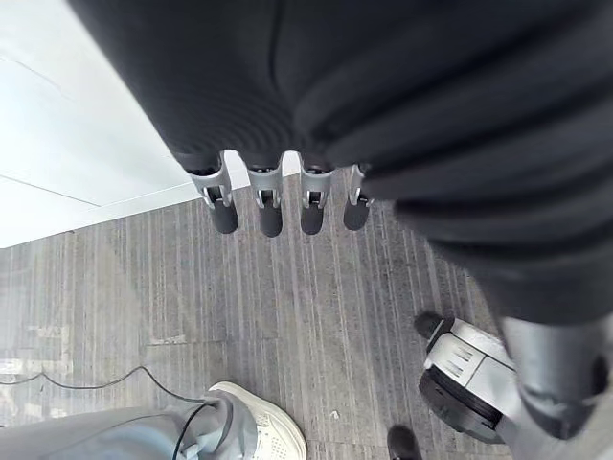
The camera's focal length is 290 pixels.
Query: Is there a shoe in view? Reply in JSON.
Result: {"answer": "yes"}
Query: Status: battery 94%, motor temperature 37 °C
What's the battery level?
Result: 94%
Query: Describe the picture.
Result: A black and silver robotic hand hangs over a grey streaked floor, with a light-coloured shoe, a trouser leg and a thin dark cable below it.
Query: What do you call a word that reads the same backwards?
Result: A palindrome
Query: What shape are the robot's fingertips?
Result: They are rounded at the ends, like short stubby cylinders.
Query: distance from camera to the spot at pixel <117, 116>? (Unit: centimeters)
Result: 49.9 centimeters
